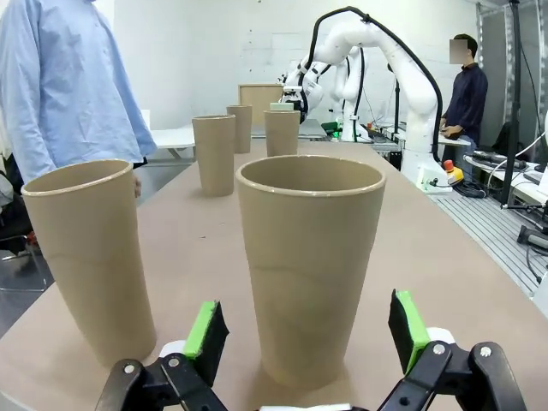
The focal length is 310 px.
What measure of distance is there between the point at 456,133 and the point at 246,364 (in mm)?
2547

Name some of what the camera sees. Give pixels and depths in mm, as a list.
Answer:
- tall tan-brown matte tumbler (310, 249): 154 mm

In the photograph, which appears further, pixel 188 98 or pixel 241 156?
pixel 188 98

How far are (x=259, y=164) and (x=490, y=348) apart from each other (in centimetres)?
17.0

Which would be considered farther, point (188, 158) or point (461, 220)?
point (188, 158)

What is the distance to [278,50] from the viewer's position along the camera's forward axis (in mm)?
3390

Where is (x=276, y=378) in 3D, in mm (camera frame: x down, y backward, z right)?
(131, -219, 1)

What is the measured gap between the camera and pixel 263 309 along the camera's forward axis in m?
0.192

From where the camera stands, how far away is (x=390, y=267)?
1.220 feet

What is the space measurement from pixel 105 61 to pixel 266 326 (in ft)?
2.696

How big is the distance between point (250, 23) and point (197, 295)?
12.244 ft

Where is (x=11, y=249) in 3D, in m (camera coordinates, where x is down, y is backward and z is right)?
(0.300, -1.785, -2.057)

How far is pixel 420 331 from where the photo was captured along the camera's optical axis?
0.095 m

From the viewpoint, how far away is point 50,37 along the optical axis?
50.5 cm

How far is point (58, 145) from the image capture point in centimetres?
59.9

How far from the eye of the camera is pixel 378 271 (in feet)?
1.195

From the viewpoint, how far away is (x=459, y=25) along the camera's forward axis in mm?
3240

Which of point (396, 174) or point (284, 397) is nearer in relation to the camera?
point (284, 397)
